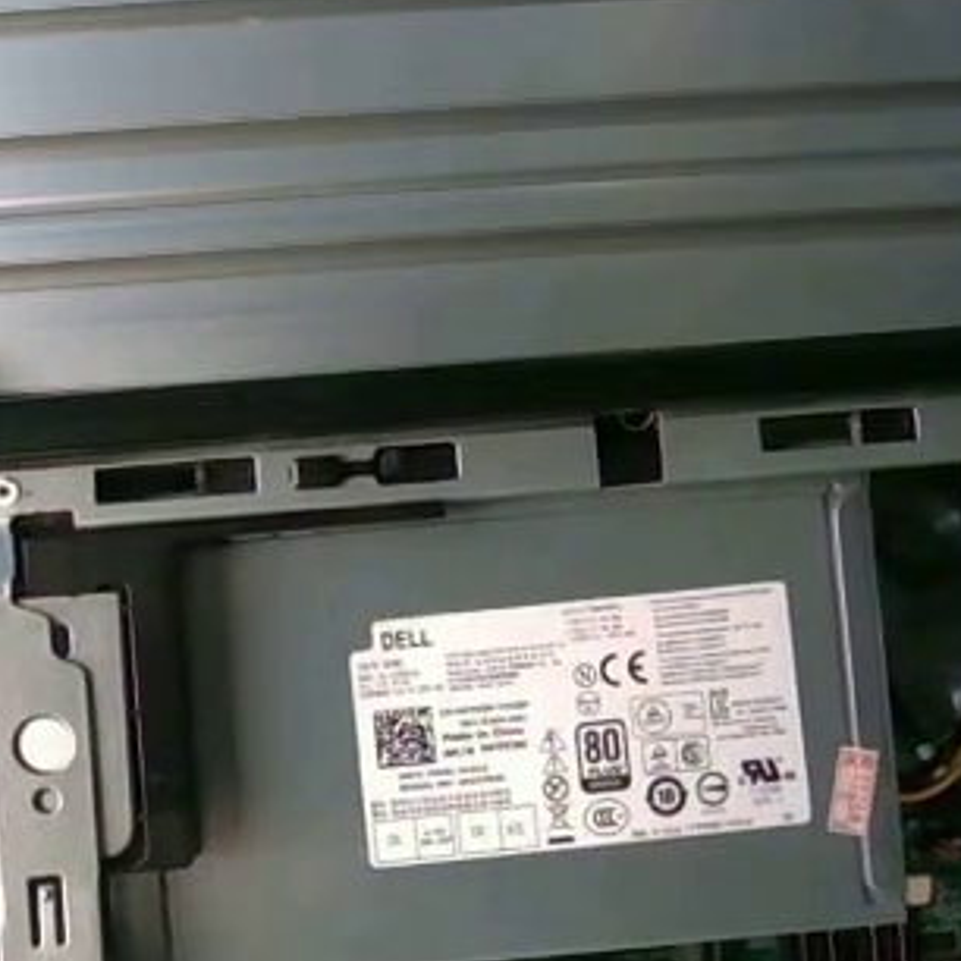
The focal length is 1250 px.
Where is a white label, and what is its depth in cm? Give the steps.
Position in the image: (632, 717)
Opposite edges: (358, 746), (795, 705)
Size in pixels = sqrt((795 - 358)^2 + (746 - 705)^2) = 439 px
Actual size ≈ 7.7 cm
Distance = focal length * actual size / size in pixels = 1250 * 7.7 / 439 = 21.9 cm
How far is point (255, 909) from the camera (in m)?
0.214
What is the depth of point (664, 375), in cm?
21.0
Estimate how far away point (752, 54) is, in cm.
38.4
